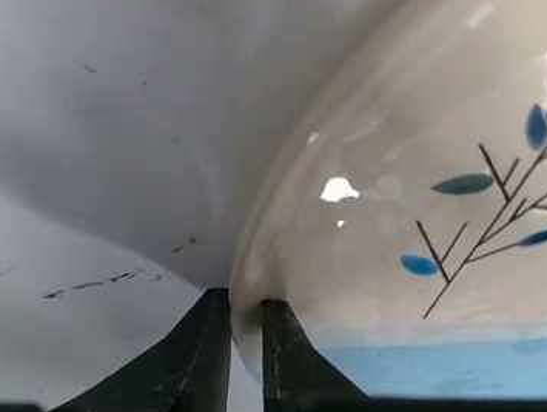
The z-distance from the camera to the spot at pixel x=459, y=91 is 11.2 centimetres.
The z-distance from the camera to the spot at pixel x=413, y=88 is 11.0 centimetres.
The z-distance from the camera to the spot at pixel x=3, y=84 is 9.8 centimetres.
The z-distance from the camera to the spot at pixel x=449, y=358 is 18.5 centimetres.
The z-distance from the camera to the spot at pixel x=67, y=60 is 9.7 centimetres.
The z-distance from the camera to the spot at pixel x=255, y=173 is 12.1 centimetres.
